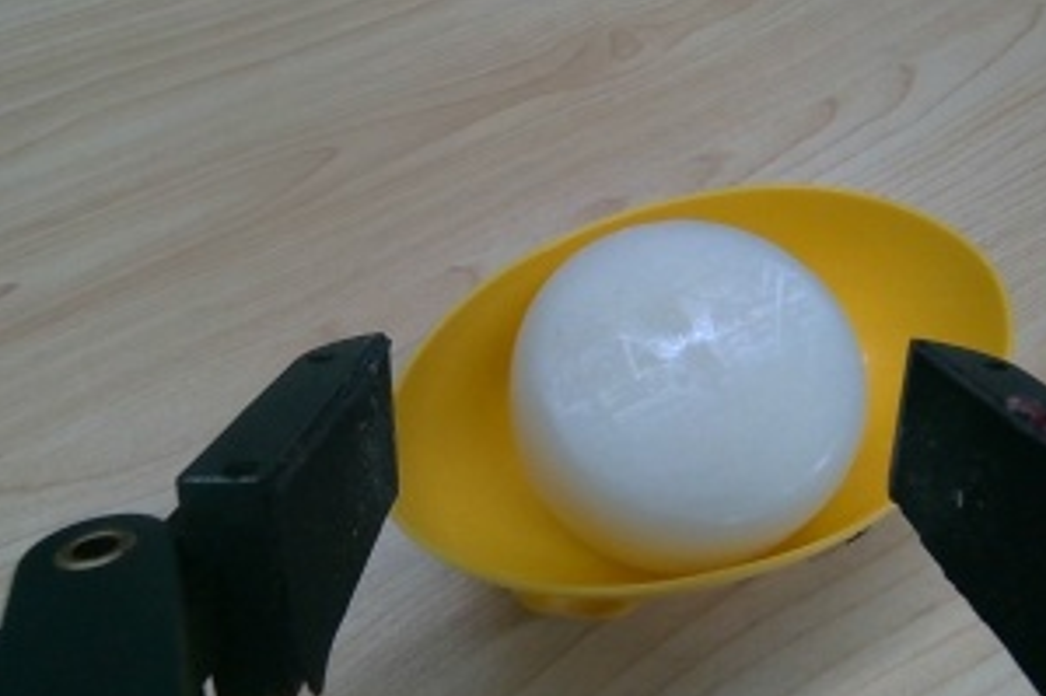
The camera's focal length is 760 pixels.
true width of the white ball at (687, 351): 62 millimeters
the yellow bowl at (911, 281) z-depth: 163 millimeters
